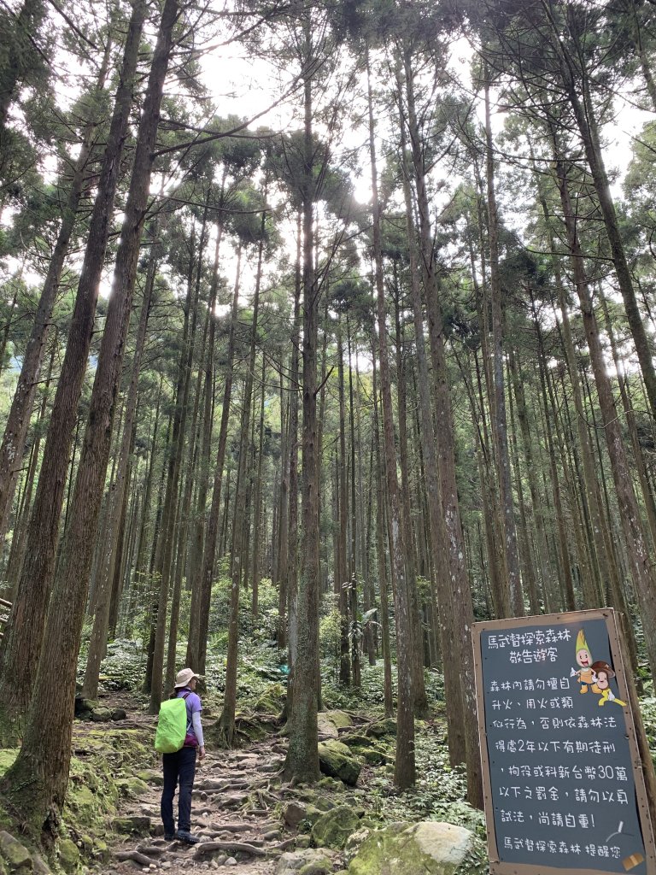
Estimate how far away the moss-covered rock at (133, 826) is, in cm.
511.7
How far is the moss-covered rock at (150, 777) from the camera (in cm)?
701.2
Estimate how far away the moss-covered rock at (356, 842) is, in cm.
465.2
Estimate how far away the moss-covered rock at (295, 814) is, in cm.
577.0
